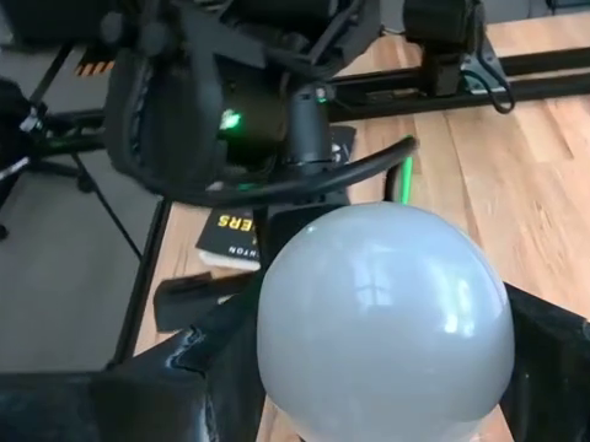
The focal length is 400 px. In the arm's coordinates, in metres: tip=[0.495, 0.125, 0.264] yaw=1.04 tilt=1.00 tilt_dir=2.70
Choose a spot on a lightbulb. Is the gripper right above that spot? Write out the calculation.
Lightbulb: at (384, 316)
Spot straight below the gripper: (378, 291)
Error right in the picture: about 0.001 m
Error up in the picture: about -0.020 m
Picture right, in the arm's axes = (cos(yaw), sin(yaw)) = (cos(1.04), sin(1.04)) = (0.506, 0.862)
Picture up, in the arm's axes = (-sin(yaw), cos(yaw)) = (-0.862, 0.506)
Move = error right * picture right + error up * picture up = 0.001 * (0.506, 0.862) + (-0.020) * (-0.862, 0.506) = (0.018, -0.009) m
Goal = tip + move = (0.495, 0.125) + (0.018, -0.009) = (0.513, 0.116) m
Length of the move = sqrt(0.018^2 + (-0.009)^2) = 0.02012 m
Lined up (within 0.02 m)? 0.02012 >= 0.02, so no
